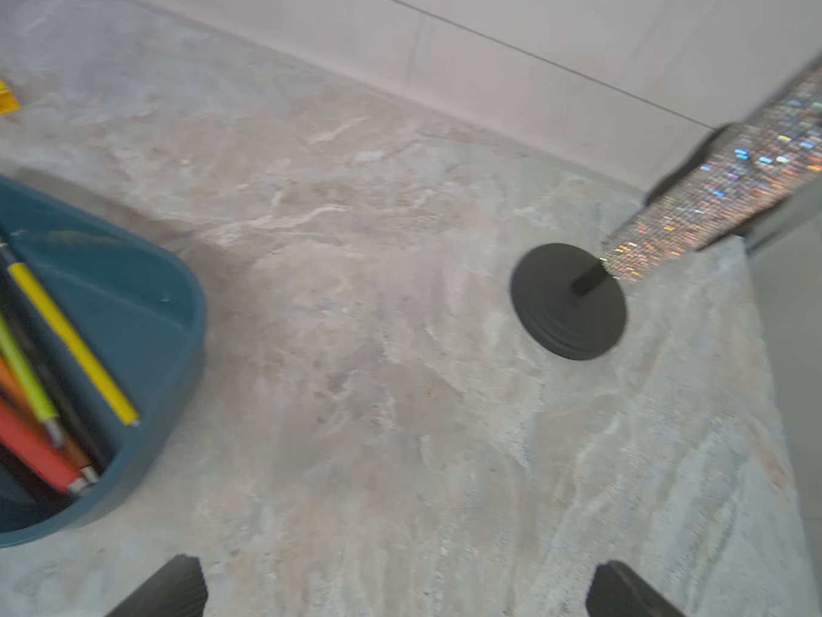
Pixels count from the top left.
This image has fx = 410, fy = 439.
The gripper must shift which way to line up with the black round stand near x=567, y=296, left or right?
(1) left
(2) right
(2)
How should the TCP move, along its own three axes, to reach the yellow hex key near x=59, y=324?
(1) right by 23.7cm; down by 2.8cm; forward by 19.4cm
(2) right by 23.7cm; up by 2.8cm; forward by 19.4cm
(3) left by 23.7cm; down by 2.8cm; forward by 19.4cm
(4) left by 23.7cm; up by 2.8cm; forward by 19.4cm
(3)
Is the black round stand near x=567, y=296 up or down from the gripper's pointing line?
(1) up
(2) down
(2)
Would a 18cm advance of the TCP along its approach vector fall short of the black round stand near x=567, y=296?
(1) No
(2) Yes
(2)
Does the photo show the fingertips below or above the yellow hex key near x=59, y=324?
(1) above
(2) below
(2)
